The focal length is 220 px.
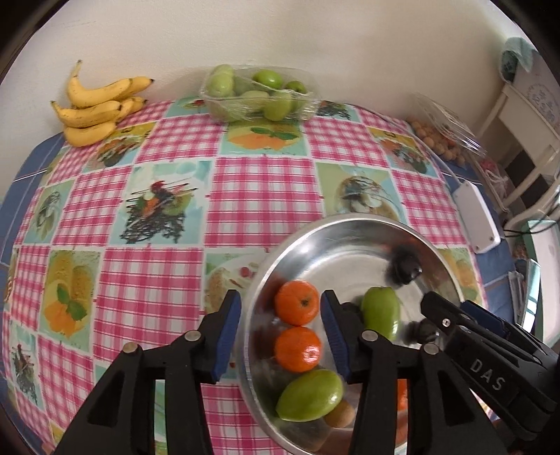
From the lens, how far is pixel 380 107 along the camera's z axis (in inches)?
14.29

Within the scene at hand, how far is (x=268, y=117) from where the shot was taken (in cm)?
29.0

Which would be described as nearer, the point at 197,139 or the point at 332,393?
the point at 332,393

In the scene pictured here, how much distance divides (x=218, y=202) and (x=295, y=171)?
0.101 m

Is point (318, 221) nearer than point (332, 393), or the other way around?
point (332, 393)

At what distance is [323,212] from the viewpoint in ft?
0.756

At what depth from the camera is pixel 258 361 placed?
143mm

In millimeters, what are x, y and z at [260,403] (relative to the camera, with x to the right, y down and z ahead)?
(-13, 113, 118)

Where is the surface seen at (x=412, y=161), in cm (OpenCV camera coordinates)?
(22.5, -13.4, 29.5)

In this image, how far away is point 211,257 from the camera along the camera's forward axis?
194 millimetres

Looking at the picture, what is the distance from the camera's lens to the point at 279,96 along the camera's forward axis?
0.842 ft

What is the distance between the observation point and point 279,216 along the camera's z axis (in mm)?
222

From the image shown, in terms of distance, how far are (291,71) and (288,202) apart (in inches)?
11.14

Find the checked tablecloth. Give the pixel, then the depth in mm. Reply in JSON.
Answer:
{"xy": [154, 280], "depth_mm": 178}

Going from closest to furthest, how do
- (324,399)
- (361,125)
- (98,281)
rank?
1. (324,399)
2. (98,281)
3. (361,125)

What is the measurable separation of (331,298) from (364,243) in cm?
12.3

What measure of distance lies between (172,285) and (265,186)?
5.72 inches

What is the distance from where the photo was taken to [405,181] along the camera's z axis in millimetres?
272
